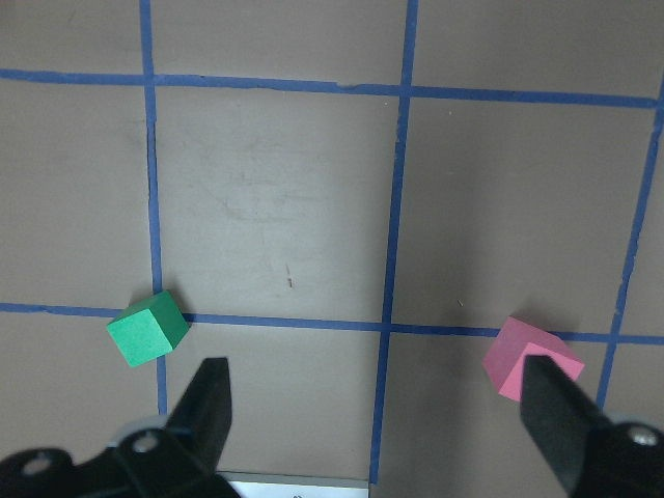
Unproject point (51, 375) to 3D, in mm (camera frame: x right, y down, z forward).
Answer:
(-318, 140, 532)

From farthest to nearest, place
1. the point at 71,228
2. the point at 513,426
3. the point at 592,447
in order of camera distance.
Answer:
1. the point at 513,426
2. the point at 71,228
3. the point at 592,447

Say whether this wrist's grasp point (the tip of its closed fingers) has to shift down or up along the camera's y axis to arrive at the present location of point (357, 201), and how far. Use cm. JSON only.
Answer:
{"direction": "up", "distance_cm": 8.4}

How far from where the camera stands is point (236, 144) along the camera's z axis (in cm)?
46.5

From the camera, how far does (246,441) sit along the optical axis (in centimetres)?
55.0

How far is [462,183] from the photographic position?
470 millimetres

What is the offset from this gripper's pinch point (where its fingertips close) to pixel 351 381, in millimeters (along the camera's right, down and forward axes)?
(0, 107, 368)

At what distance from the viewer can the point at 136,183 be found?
0.476 meters

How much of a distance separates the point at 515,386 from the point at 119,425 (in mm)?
430

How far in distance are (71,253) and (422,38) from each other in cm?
40.5

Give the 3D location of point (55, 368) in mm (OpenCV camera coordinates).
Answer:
(-312, 133, 530)

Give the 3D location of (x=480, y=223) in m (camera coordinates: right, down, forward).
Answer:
(0.139, -0.024, 0.480)

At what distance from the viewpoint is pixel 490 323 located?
507 millimetres

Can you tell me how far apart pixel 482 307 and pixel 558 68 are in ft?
0.784

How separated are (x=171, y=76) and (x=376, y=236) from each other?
0.804 feet

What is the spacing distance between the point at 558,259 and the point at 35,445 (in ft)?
2.017

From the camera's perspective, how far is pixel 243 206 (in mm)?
480

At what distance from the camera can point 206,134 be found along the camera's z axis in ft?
1.519

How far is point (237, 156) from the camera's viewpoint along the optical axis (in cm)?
46.8

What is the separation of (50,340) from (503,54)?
21.39 inches

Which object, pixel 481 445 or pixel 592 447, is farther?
pixel 481 445

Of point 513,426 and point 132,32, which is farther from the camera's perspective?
point 513,426

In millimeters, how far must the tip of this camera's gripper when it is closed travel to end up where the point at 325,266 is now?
337

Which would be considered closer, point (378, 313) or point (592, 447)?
point (592, 447)

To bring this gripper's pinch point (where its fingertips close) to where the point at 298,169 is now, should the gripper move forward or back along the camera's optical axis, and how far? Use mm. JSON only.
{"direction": "forward", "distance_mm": 311}

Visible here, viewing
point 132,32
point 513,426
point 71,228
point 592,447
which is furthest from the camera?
point 513,426

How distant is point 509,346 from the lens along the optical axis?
47.6 centimetres
